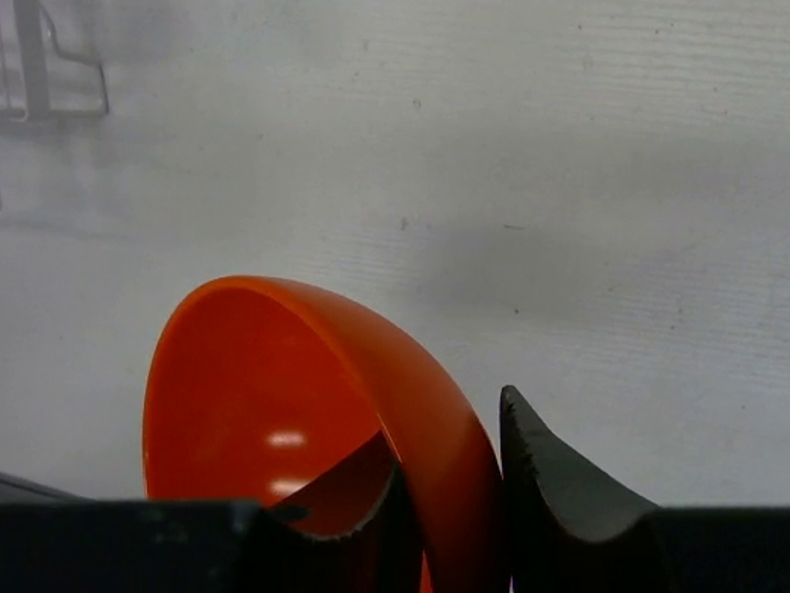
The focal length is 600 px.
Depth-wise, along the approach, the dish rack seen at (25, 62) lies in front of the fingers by 22.6 centimetres.
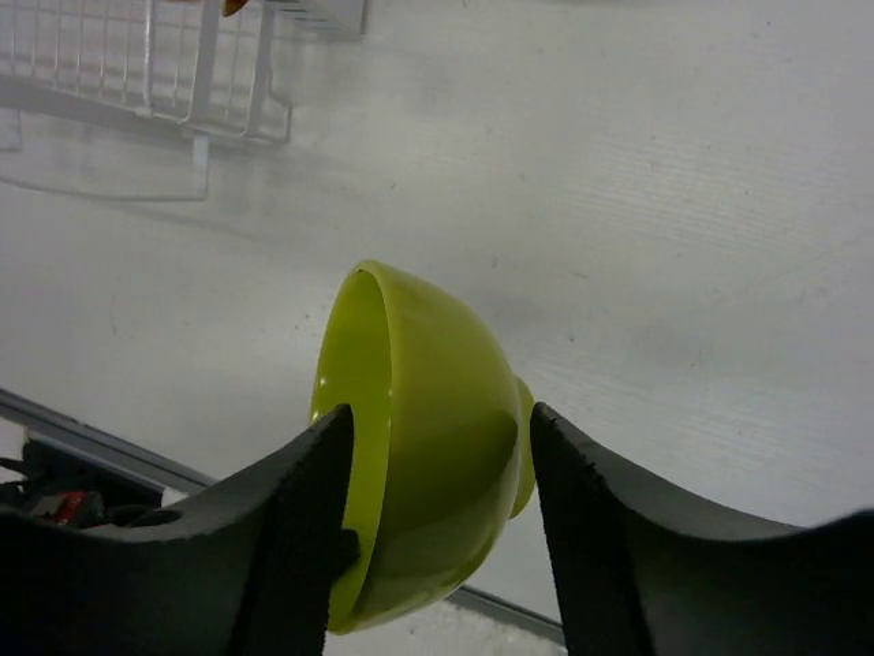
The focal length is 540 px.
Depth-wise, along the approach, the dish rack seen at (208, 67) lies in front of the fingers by 28.0 centimetres.
